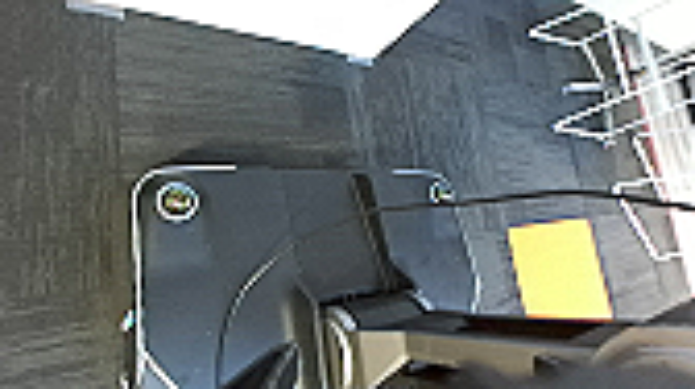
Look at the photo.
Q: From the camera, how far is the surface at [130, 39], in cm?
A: About 79.3 cm
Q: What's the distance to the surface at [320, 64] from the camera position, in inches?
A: About 41.9 in
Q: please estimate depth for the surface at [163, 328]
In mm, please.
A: About 463 mm
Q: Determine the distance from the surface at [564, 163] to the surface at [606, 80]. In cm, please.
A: About 82.3 cm
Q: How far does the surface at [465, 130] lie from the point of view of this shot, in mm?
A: About 1355 mm
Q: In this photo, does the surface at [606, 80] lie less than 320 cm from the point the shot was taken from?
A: Yes
